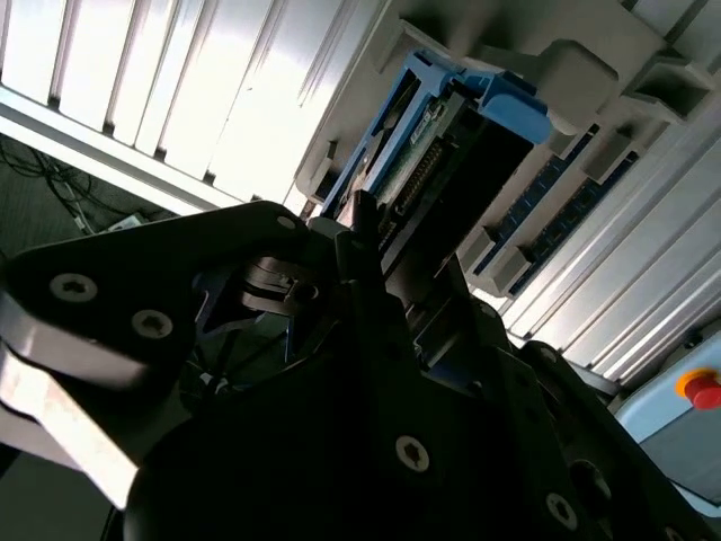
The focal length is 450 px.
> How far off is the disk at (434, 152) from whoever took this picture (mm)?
Approximately 127 millimetres.
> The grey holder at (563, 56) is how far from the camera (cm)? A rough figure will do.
Close to 17 centimetres.
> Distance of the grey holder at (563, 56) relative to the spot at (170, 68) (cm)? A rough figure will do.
Straight line: 26 centimetres.
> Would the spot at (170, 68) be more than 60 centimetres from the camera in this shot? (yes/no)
no
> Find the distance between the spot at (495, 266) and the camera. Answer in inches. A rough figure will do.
Looks like 15 inches.
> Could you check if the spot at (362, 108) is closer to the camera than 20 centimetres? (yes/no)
no
